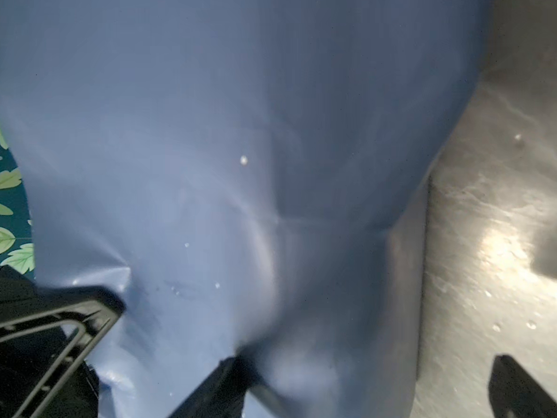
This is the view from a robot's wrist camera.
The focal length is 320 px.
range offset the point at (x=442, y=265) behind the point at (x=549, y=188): 0.040 m.
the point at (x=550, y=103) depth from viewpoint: 0.074 m.
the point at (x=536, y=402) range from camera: 0.066 m.
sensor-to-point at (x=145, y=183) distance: 0.091 m.
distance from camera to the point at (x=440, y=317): 0.131 m.
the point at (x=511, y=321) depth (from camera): 0.105 m.
